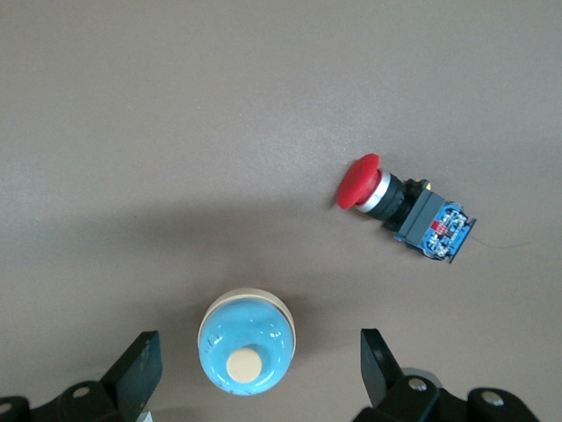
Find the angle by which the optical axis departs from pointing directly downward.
5°.
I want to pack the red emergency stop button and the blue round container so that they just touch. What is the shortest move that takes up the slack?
7.1 cm.
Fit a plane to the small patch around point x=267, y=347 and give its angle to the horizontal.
26°.
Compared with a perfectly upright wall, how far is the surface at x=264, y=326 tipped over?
50°.
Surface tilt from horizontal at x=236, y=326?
35°.
